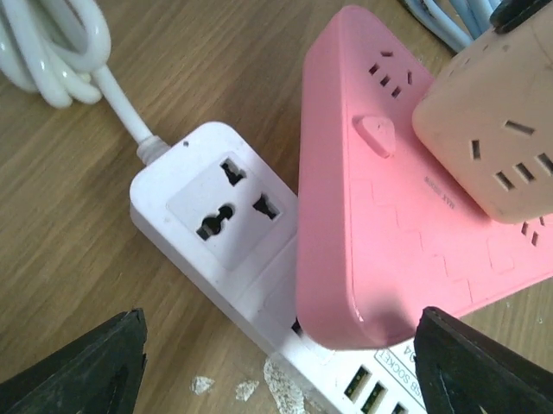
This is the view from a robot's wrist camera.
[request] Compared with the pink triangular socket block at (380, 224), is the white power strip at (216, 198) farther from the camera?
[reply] Yes
